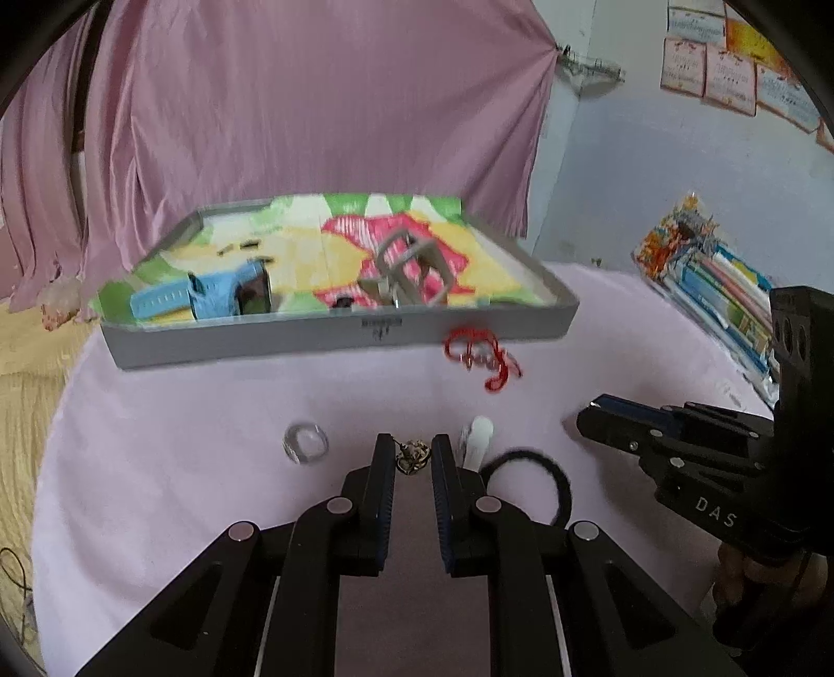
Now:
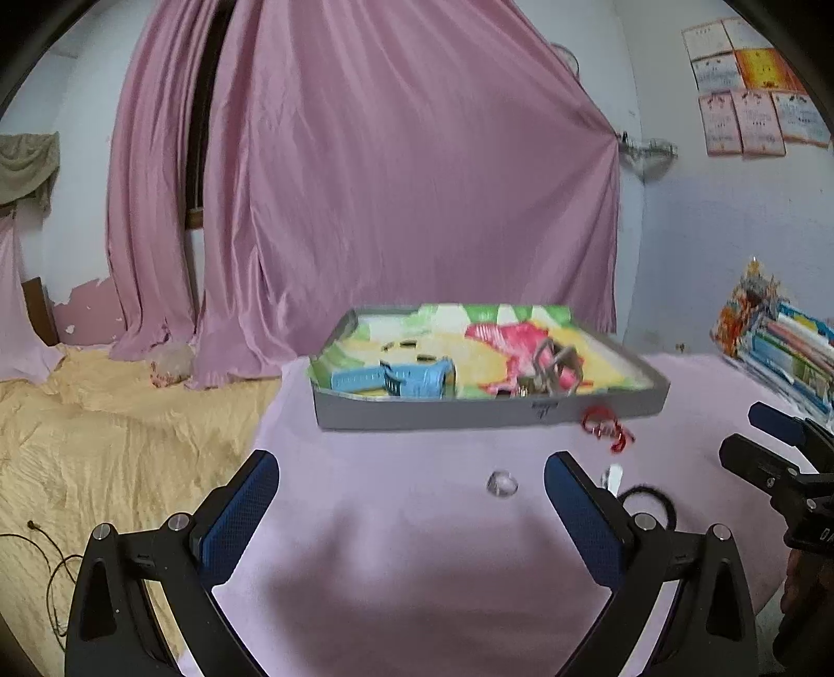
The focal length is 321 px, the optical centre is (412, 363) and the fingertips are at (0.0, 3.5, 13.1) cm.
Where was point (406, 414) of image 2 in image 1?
[193, 342]
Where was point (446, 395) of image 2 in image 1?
[246, 312]
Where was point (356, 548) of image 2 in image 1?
[116, 542]
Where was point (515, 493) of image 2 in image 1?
[323, 458]
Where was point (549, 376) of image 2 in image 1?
[397, 280]
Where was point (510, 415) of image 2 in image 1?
[334, 337]
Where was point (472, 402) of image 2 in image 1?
[272, 322]
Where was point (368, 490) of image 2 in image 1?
[142, 454]
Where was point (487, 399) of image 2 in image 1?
[300, 315]
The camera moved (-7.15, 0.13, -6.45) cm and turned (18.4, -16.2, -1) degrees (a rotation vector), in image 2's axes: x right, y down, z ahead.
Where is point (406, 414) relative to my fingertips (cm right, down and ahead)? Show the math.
Match in image 1: (193, 342)
Lens distortion: too large to triangulate
Estimated depth: about 23.9 cm
Right of the camera = (x - centre x) * depth / focal length = (406 - 412) * 23.9 / 321 = -0.4 cm
Down from the camera = (y - centre y) * depth / focal length = (414 - 363) * 23.9 / 321 = 3.8 cm
From the fingertips = (right, down, depth) - fingertips = (-0.4, 3.8, 23.9) - (0.0, 3.5, 13.1) = (-0.4, 0.3, 10.8) cm
Between the fingers? no
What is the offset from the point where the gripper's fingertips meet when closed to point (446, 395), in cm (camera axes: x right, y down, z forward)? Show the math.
Match in image 1: (246, 312)
Lens distortion: too large to triangulate
Estimated depth: about 25.2 cm
Right of the camera = (x - centre x) * depth / focal length = (446 - 412) * 25.2 / 321 = 2.7 cm
Down from the camera = (y - centre y) * depth / focal length = (395 - 363) * 25.2 / 321 = 2.5 cm
From the fingertips = (right, down, depth) - fingertips = (2.7, 2.5, 25.2) - (0.0, 3.5, 13.1) = (2.7, -1.0, 12.1) cm
Between the fingers? no
